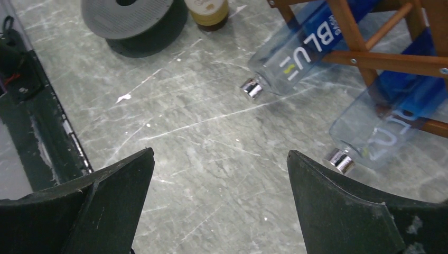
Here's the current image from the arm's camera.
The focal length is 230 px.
Prompt: What is the lateral distance, with direction, from the gripper tips to the bottle at pixel x=209, y=10 (centimetres)?
Response: 2.9 centimetres to the left

Prompt: Is the gripper more to the left than the rack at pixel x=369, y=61 is?
Response: yes

Prompt: which way to nudge the arm for the silver cap at pixel x=338, y=161, left or right
Response: right

Prompt: How much more must the gripper move forward for its fingers to be level with the rack (centimetres)?
Response: 17.0 centimetres

